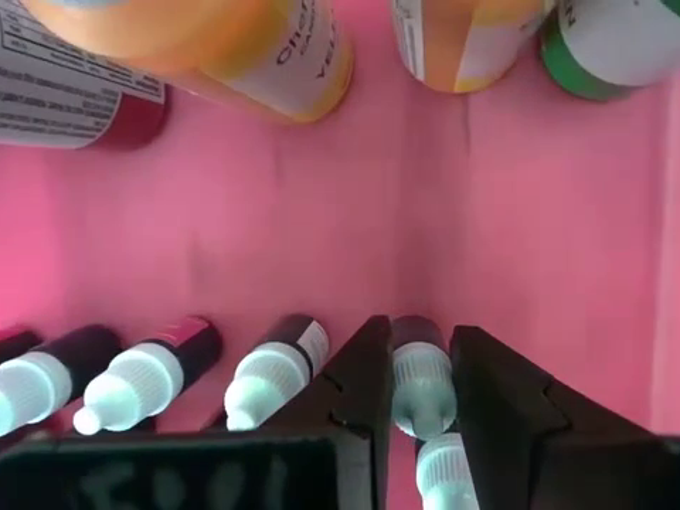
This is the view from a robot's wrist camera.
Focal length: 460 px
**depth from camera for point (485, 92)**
123 millimetres.

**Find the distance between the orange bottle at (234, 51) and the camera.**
68 millimetres.

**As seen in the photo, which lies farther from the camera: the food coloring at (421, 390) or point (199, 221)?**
Point (199, 221).

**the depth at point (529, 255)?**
128 millimetres.

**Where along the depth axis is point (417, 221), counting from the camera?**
132 millimetres.

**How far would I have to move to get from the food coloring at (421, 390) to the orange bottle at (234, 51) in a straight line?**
67 millimetres.

